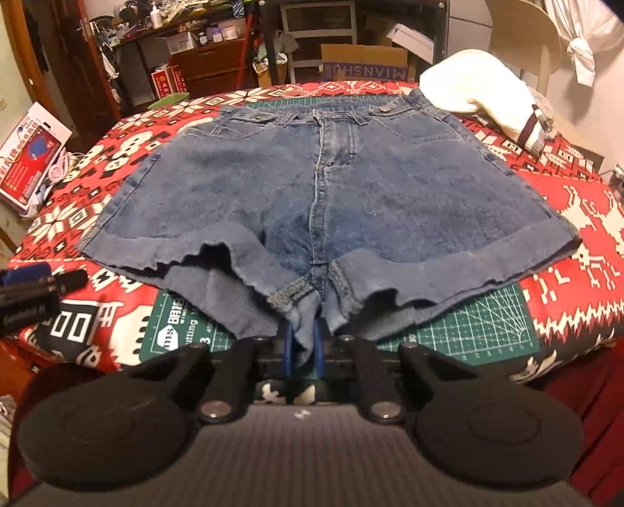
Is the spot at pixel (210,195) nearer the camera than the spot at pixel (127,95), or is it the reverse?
spot at pixel (210,195)
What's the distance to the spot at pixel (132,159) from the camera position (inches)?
15.7
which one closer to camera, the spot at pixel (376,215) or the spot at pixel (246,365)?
spot at pixel (246,365)
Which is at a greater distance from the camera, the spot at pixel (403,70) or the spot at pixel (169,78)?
spot at pixel (169,78)
